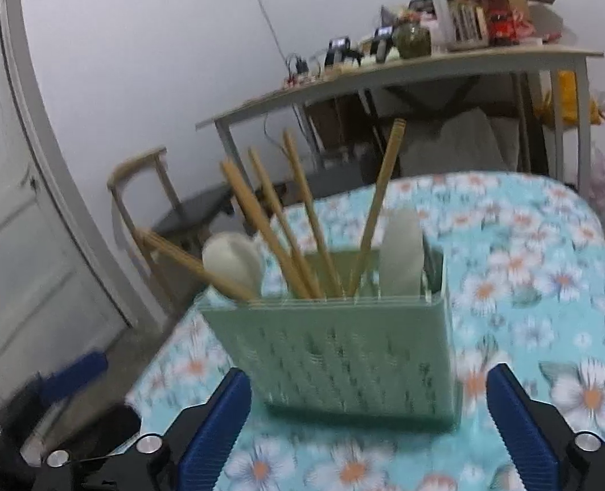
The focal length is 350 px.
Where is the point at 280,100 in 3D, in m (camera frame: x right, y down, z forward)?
(-0.079, -0.428, 0.979)

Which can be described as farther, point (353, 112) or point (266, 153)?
point (266, 153)

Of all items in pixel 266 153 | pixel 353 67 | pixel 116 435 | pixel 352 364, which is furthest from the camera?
pixel 266 153

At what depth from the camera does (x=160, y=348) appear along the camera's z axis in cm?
136.9

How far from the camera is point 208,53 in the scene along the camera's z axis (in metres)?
1.75

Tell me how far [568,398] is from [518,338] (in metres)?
0.08

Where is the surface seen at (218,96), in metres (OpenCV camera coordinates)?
(-0.502, -0.843, 1.833)

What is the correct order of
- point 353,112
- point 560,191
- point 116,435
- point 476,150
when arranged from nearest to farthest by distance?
point 116,435
point 560,191
point 476,150
point 353,112

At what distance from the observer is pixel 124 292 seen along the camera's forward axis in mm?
1510

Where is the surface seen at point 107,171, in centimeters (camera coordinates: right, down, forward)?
(-85.5, -33.3, 132.3)

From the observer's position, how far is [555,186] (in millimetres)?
460

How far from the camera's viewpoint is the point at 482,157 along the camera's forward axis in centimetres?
123.8

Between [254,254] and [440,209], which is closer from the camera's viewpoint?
[254,254]

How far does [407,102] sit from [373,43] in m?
0.59

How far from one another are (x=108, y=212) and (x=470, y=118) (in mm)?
1535

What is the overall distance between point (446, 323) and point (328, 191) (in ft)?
3.62

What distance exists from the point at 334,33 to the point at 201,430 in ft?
7.75

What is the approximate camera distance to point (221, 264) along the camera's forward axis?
0.29 meters

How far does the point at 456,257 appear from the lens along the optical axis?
15.66 inches

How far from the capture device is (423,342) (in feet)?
0.61

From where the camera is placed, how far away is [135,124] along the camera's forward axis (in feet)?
4.66

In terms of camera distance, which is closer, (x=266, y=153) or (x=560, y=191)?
(x=560, y=191)

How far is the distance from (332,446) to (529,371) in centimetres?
18.1
